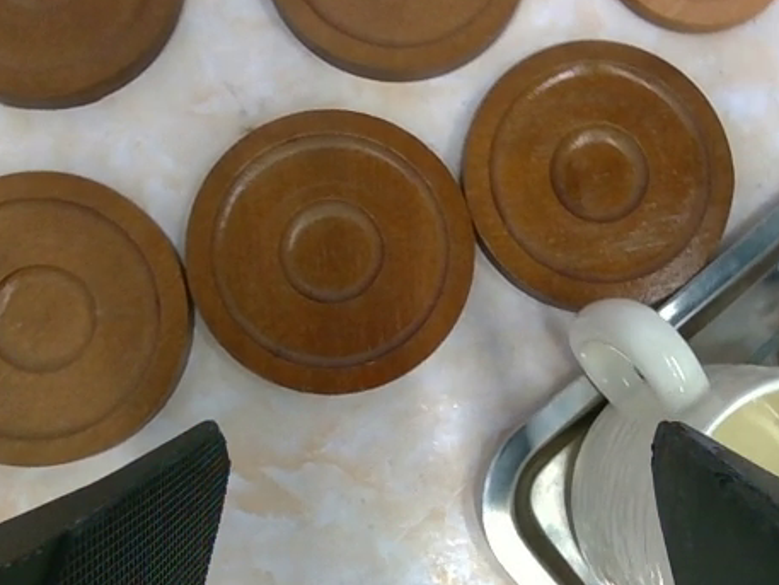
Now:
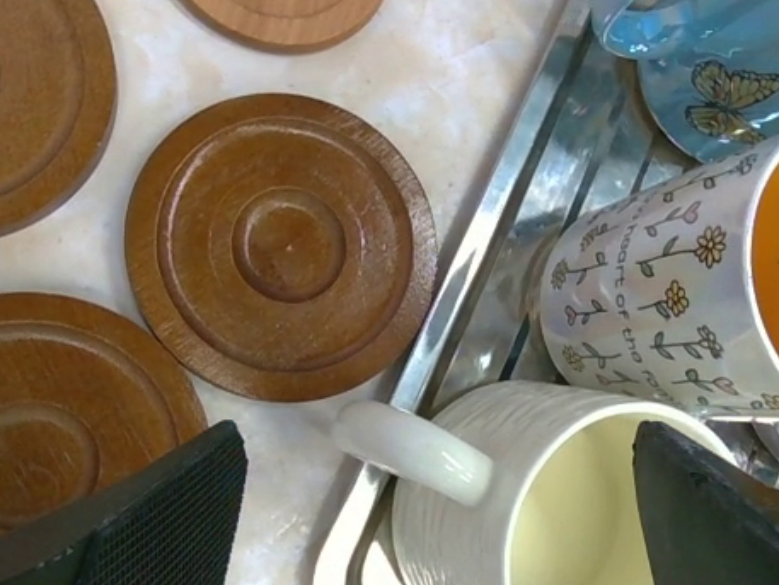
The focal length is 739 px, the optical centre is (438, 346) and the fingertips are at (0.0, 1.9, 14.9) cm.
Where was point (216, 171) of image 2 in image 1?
[566, 91]
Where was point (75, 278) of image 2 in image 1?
[425, 133]
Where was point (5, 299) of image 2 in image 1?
[374, 121]
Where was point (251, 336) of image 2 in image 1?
[536, 231]
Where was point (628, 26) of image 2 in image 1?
out of view
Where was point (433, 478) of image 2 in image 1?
[655, 370]
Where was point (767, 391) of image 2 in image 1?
out of view
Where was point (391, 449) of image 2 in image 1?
[627, 336]
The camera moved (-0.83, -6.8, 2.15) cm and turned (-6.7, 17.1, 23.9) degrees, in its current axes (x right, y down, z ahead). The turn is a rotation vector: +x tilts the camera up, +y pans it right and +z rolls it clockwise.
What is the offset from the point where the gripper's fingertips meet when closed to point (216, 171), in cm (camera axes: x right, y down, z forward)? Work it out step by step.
In image 1: (566, 91)
Lens distortion: small
Without the rotation = (566, 91) rotated by (6.7, -17.1, -23.9) degrees = (209, 1)
Disparity in y = 1 - 171 = -170 px
Pixels from centre = 1 - 346 = -345 px
Depth = (focal length * move down - pixels from centre * move ahead) / disparity = (739 * (-6.8) - (-345) * 2.15) / (-170) = (-5025.2 - (-741.75)) / (-170) = -4283.45 / (-170) = 25.2 cm
Right of the camera = (x - centre x) * depth / focal length = (216 - 438) * 25.2 / 739 = -7.6 cm
Down from the camera = (y - centre y) * depth / focal length = (171 - 346) * 25.2 / 739 = -6.0 cm
From the fingertips = (right, down, depth) - fingertips = (-7.6, -6.0, 25.2) - (0.0, 1.9, 14.9) = (-7.6, -7.9, 10.3) cm
Between the fingers? no
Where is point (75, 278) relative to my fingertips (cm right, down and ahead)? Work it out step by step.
In image 1: (425, 133)
Lens distortion: small
Without the rotation = (425, 133) rotated by (6.7, -17.1, -23.9) degrees = (80, 94)
Disparity in y = 94 - 278 = -184 px
Pixels from centre = 94 - 346 = -252 px
Depth = (focal length * move down - pixels from centre * move ahead) / disparity = (739 * (-6.8) - (-252) * 2.15) / (-184) = (-5025.2 - (-541.8)) / (-184) = -4483.4 / (-184) = 24.4 cm
Right of the camera = (x - centre x) * depth / focal length = (75 - 438) * 24.4 / 739 = -12.0 cm
Down from the camera = (y - centre y) * depth / focal length = (278 - 346) * 24.4 / 739 = -2.2 cm
From the fingertips = (right, down, depth) - fingertips = (-12.0, -2.2, 24.4) - (0.0, 1.9, 14.9) = (-12.0, -4.1, 9.5) cm
Between the fingers? no
